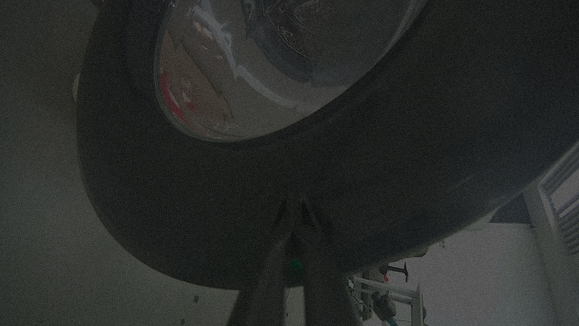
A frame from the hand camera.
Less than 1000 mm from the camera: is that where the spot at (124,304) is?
yep
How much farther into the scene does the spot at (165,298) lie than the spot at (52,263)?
roughly 216 mm
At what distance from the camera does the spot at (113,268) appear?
roughly 457 mm
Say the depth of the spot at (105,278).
roughly 437 mm
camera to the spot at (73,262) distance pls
roughly 387 mm
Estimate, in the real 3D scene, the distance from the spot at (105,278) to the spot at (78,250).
roughly 83 mm
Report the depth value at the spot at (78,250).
roughly 398 mm
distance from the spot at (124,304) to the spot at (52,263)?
roughly 179 mm
